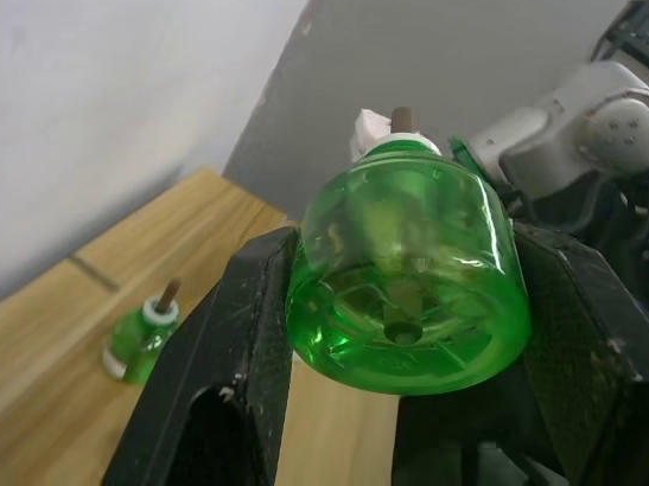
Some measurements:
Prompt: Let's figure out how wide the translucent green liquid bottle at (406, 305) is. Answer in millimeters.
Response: 39 mm.

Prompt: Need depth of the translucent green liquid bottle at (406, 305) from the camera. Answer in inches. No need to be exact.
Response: 3 in.

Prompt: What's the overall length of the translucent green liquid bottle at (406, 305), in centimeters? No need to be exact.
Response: 6 cm.

